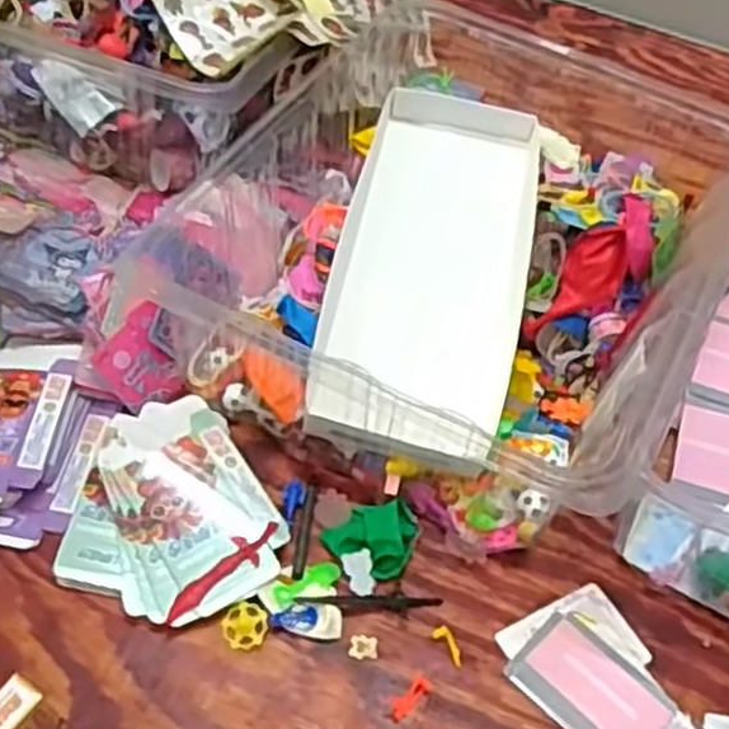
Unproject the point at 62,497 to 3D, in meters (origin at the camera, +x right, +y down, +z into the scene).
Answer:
(-0.213, 0.094, 0.653)

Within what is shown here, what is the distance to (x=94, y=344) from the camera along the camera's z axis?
2.274ft

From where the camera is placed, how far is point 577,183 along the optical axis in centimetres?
83.4

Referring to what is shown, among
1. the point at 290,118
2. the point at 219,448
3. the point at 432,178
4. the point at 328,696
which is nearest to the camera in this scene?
the point at 328,696

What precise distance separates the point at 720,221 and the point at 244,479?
0.41m

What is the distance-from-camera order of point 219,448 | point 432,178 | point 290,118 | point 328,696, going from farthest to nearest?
point 432,178 → point 290,118 → point 219,448 → point 328,696

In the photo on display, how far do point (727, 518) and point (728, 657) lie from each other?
0.343 feet

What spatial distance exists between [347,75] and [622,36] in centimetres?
48.3

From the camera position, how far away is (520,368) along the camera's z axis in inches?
29.93

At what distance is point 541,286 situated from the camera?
2.570ft

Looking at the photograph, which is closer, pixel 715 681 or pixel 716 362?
pixel 715 681

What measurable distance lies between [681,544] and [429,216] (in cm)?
34.8

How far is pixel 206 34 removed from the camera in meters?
0.84

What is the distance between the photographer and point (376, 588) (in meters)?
0.64

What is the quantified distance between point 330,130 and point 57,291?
0.27 metres

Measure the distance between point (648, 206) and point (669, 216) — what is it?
0.02m

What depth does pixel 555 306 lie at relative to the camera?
77.3cm

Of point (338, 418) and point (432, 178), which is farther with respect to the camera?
point (432, 178)

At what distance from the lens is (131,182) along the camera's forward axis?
81.9cm

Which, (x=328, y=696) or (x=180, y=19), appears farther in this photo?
(x=180, y=19)

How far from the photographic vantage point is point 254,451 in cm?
69.4

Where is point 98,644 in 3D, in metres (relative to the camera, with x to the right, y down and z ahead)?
(-0.170, 0.179, 0.593)

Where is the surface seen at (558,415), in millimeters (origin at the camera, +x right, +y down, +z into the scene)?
(149, 40, 731)
